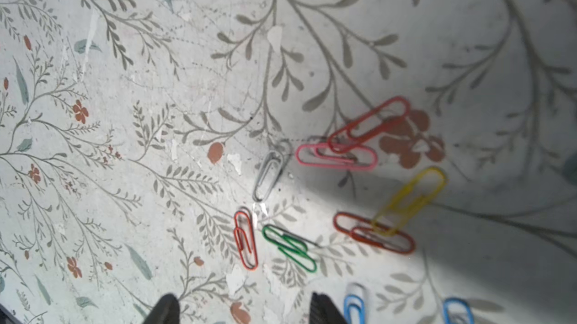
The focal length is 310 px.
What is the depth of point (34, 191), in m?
0.243
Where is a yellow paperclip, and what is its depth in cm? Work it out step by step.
Location: (403, 212)
Edges: (375, 232), (443, 170)
Span in the image = √((443 − 375)² + (232 − 170)²) = 92 px
Physical span ≈ 3.0 cm
Distance from the camera = focal length × physical span ÷ span in the image = 310 × 3.0 ÷ 92 = 10.1 cm
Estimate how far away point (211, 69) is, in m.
0.133
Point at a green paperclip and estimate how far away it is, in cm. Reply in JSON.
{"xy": [293, 248], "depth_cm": 13.1}
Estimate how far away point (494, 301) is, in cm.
9.7
